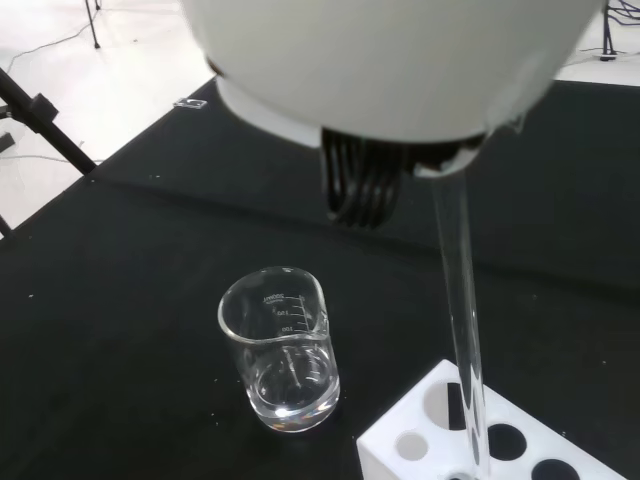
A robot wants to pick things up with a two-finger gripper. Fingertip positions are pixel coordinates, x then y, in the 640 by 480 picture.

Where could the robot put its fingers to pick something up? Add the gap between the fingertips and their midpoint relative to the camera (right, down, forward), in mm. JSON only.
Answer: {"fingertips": [[422, 271], [490, 268]], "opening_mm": 36, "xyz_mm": [74, 16, 337]}

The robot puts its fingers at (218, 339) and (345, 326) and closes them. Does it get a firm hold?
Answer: Yes

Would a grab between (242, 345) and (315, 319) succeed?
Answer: No

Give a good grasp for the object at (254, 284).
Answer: [[213, 352], [343, 312]]

